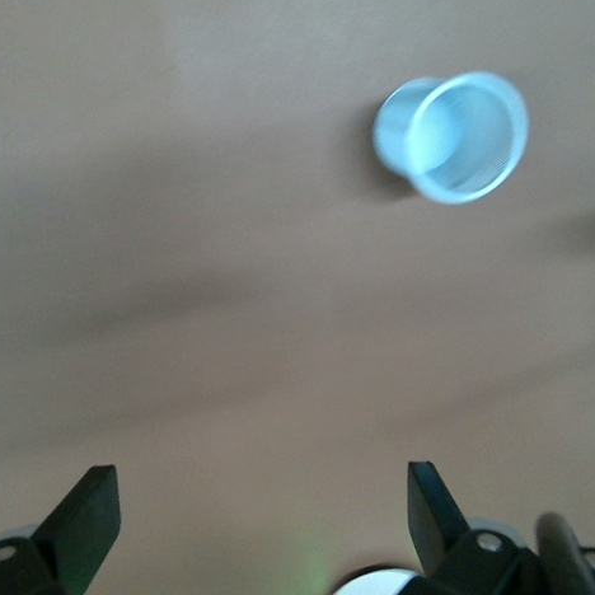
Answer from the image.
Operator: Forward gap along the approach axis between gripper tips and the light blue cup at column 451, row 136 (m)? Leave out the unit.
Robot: 0.301
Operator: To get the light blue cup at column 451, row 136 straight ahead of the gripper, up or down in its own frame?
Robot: up
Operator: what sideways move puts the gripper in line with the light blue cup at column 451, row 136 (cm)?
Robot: right 15.6
